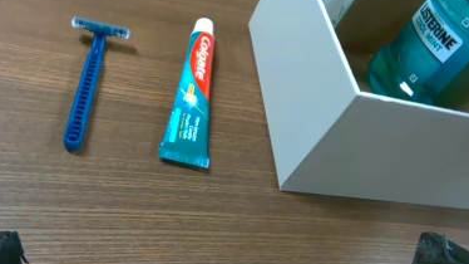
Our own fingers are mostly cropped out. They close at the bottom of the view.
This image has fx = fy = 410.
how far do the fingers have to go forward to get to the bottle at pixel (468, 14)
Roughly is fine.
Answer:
~24cm
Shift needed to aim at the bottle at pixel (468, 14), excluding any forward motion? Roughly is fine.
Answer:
19cm to the right and 0cm up
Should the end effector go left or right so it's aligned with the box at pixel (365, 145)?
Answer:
right
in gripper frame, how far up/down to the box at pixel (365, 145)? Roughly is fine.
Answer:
6cm down
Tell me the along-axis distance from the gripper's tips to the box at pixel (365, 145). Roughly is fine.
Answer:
~14cm
